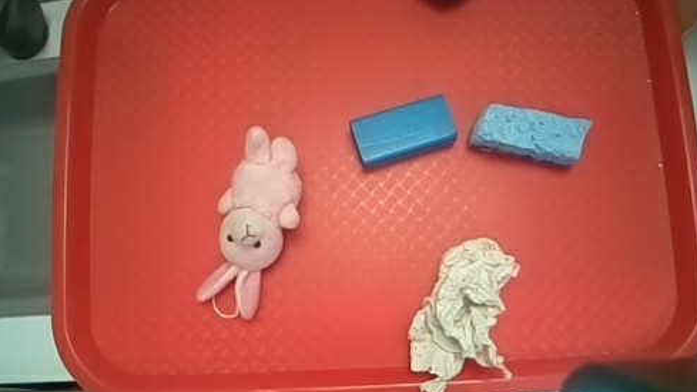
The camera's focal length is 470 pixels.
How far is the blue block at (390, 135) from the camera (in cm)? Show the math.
Real span ≈ 6.2 cm
Edges: (356, 146), (452, 118)
Apparent span = √((452 − 356)² + (146 − 118)²) = 100 px
Distance from the camera = focal length × real span ÷ apparent span = 470 × 6.2 ÷ 100 = 29.1 cm
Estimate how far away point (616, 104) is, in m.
0.311
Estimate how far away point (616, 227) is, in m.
0.303
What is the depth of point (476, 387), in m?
0.274
